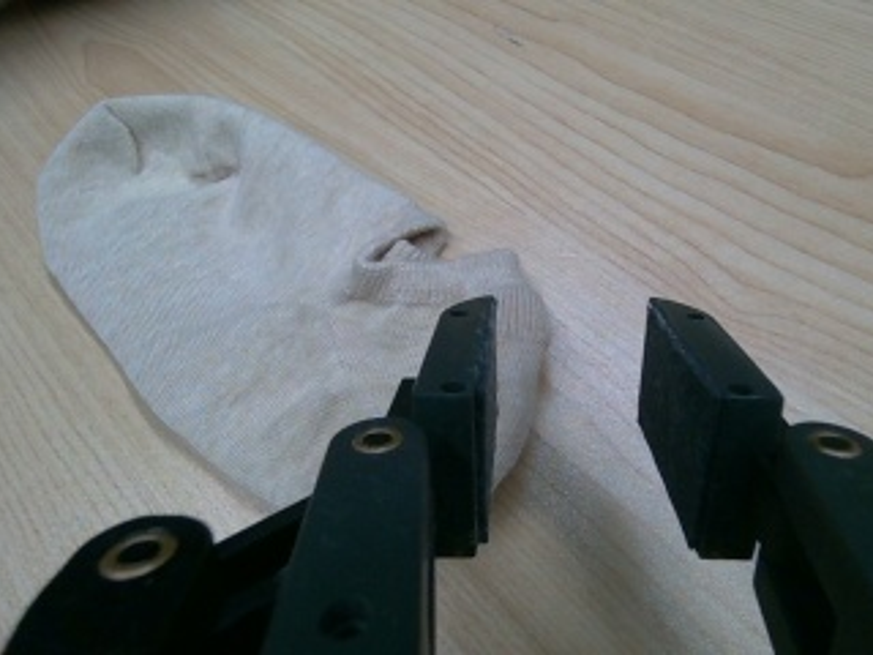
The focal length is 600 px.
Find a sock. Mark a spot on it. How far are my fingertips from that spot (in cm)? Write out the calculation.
Where the fingertips would meet: pixel (569, 361), depth ≈ 11.2 cm
Sock: pixel (252, 274), depth ≈ 16.4 cm
Ahead = object depth - fingertip depth = 16.4 - 11.2 = 5.2 cm
Right of the fingertips ≈ -8.4 cm
Down from the fingertips ≈ -2.1 cm
Straight-line distance = √(ahead² + right² + down²) = √(5.2² + (-8.4)² + (-2.1)²) = 10.1 cm
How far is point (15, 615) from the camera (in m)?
0.120
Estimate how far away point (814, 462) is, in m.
0.066
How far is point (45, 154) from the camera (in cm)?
20.3
